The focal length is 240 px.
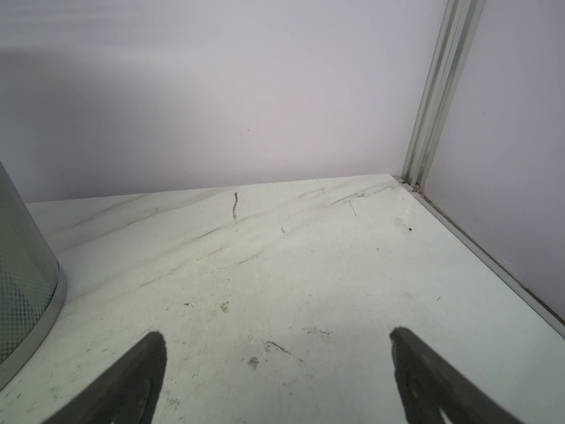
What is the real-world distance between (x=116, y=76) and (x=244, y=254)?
29.3 centimetres

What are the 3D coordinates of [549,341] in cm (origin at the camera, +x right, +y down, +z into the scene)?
(21.8, 9.9, 20.5)

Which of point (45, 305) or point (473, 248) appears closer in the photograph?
point (45, 305)

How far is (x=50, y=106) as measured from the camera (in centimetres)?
32.5

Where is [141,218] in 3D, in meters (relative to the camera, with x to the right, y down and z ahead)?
(-0.204, 0.009, 0.337)

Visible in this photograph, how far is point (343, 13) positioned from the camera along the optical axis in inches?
12.54

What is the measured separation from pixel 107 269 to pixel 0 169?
127 millimetres

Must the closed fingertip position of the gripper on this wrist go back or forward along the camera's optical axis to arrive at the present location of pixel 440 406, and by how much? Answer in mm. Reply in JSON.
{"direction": "back", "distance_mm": 25}

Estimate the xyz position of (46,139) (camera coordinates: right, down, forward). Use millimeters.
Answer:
(-358, -104, 346)

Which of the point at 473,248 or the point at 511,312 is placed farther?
the point at 473,248

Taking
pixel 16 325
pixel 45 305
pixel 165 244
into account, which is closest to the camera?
pixel 16 325

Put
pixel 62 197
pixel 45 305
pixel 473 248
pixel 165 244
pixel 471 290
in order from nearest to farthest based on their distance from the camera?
pixel 45 305
pixel 471 290
pixel 165 244
pixel 473 248
pixel 62 197

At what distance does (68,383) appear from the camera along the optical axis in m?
0.177

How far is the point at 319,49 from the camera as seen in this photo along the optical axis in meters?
0.337

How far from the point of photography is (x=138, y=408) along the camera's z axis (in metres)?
0.080

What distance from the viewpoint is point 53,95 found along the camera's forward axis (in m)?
0.319

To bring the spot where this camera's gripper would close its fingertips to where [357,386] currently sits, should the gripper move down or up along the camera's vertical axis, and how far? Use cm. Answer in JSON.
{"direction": "down", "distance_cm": 7.1}

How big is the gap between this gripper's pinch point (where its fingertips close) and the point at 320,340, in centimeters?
12.6

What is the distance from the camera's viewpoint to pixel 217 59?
326mm

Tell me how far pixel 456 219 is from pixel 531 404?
26.8 centimetres

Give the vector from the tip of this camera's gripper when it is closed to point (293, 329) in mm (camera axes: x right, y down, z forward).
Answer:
(13, 48, 116)

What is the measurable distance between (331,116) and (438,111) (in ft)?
0.559

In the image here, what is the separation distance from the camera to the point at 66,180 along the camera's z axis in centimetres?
38.3

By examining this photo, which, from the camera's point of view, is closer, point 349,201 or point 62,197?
point 349,201

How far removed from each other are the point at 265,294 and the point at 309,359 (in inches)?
2.68

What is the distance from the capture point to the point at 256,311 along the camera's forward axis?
0.224m

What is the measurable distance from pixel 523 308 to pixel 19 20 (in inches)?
24.58
